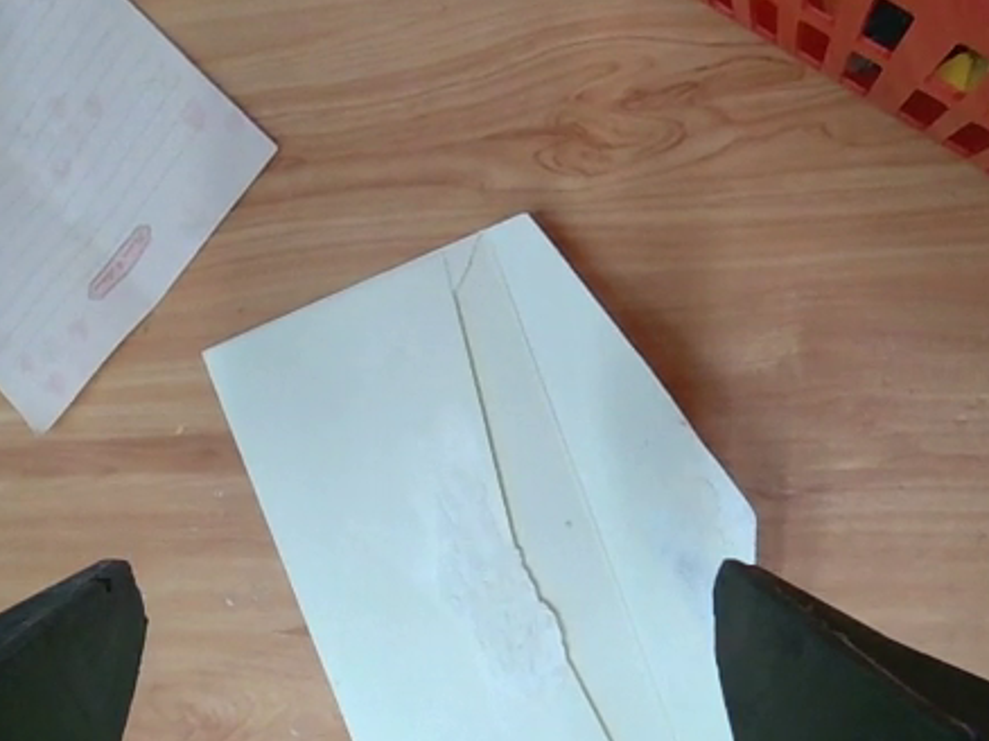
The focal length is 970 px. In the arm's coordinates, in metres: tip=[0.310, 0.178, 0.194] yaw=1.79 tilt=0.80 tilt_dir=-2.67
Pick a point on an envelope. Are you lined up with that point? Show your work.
Envelope: at (504, 509)
Where the gripper would land if it went straight down: (548, 464)
Gap right in the image ≈ -0.015 m
Gap up in the image ≈ -0.015 m
Image right, in the arm's axes = (cos(yaw), sin(yaw)) = (cos(1.79), sin(1.79)) = (-0.217, 0.976)
Image up, in the arm's axes = (-sin(yaw), cos(yaw)) = (-0.976, -0.217)
Move = gap right * image right + gap up * image up = -0.015 * (-0.217, 0.976) + (-0.015) * (-0.976, -0.217) = (0.018, -0.011) m
Goal = tip + move = (0.310, 0.178) + (0.018, -0.011) = (0.328, 0.167) m
Distance to move = sqrt(0.018^2 + (-0.011)^2) = 0.021 m
Lined up (within 0.02 m)? 0.021 >= 0.02, so no
